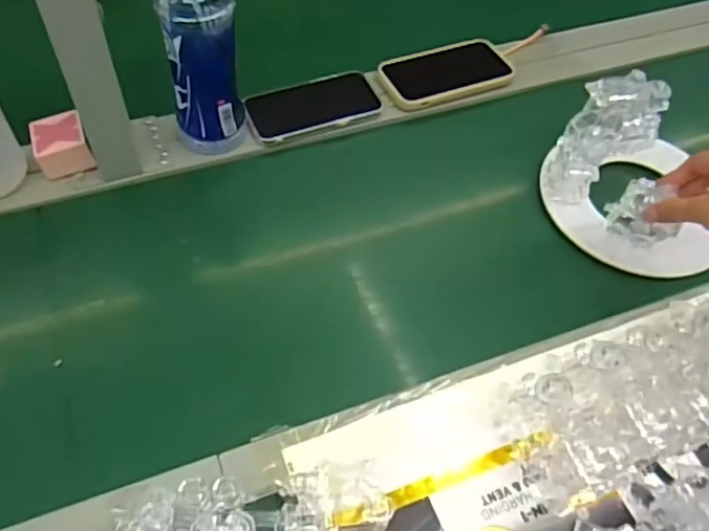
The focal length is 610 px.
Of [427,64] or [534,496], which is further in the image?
[427,64]

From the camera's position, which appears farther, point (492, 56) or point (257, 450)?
point (492, 56)

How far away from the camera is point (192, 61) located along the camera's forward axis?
1.819 ft

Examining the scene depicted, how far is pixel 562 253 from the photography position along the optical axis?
0.645m

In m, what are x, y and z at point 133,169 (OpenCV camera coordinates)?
(-0.224, -0.097, 0.606)

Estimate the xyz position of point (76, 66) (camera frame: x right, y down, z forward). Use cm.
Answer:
(-23.6, -16.8, 50.5)

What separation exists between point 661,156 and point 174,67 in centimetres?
52.2

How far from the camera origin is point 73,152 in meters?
0.584

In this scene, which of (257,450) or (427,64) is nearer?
(257,450)

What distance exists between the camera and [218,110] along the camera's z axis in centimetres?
59.5

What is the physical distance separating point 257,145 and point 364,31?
723 mm

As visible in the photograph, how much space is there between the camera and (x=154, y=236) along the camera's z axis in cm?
61.4

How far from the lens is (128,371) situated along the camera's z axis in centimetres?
54.8

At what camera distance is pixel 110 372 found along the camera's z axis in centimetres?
53.3

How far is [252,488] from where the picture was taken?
0.448m

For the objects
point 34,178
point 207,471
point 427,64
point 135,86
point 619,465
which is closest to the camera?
point 619,465

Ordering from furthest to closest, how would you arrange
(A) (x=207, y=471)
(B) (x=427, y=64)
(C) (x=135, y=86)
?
1. (C) (x=135, y=86)
2. (B) (x=427, y=64)
3. (A) (x=207, y=471)

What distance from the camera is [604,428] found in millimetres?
406

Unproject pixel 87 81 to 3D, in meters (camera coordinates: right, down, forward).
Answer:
(-0.231, -0.159, 0.517)

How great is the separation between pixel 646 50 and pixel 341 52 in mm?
632

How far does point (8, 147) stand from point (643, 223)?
590mm

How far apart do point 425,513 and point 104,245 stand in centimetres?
39.7

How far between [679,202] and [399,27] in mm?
913
